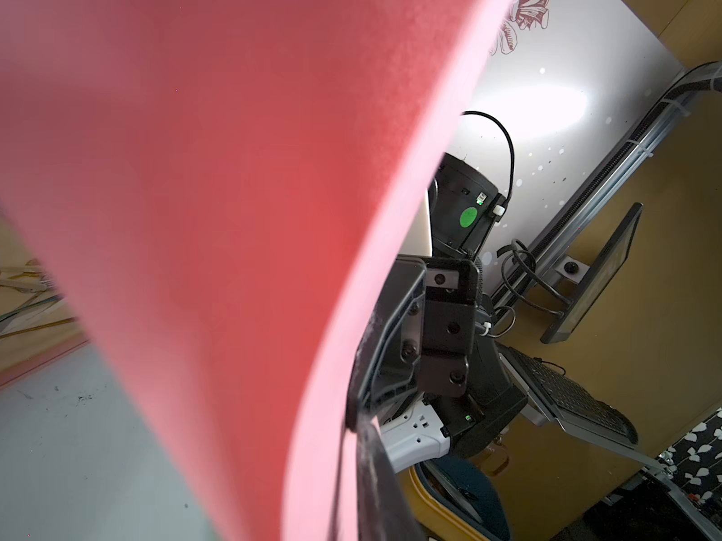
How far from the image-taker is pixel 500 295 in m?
0.661

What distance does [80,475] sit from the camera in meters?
0.374

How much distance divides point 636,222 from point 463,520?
1.929 feet

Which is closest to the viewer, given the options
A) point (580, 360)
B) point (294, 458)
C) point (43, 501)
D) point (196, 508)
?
point (294, 458)

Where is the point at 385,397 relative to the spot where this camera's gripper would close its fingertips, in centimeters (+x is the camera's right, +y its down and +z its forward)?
(1.7, 0.3, 3.9)

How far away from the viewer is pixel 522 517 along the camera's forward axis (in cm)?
92.2

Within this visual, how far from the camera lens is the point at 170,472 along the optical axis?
1.453 feet

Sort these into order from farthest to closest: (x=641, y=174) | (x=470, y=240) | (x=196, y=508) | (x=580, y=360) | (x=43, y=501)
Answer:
(x=580, y=360) > (x=641, y=174) > (x=196, y=508) > (x=43, y=501) > (x=470, y=240)

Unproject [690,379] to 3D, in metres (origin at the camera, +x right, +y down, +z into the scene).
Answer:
(0.819, 0.255, 0.826)

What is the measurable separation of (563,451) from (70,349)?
1.130 metres

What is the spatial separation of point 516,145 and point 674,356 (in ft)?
2.192

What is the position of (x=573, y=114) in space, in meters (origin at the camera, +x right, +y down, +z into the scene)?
(0.382, -0.265, 0.573)

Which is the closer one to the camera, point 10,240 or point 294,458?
point 294,458

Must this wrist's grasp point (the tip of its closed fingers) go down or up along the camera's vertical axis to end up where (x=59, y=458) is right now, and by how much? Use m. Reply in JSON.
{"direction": "down", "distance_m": 0.181}

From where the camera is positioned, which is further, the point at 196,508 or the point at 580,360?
the point at 580,360

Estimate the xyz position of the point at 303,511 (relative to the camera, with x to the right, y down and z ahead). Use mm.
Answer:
(-13, 52, 70)

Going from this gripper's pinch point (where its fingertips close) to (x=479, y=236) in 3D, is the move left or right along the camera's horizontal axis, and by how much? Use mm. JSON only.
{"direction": "right", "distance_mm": 97}

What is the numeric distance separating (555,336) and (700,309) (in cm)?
54.6

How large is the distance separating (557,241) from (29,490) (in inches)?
34.39

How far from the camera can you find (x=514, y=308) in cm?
68.1

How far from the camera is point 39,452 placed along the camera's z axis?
364mm

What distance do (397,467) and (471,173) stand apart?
0.342m

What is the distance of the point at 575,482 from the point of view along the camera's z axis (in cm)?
91.8

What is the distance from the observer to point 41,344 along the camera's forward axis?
0.452 meters

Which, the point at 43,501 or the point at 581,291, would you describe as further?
the point at 581,291

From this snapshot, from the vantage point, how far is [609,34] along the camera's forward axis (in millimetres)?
533

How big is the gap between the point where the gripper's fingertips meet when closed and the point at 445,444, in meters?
0.380
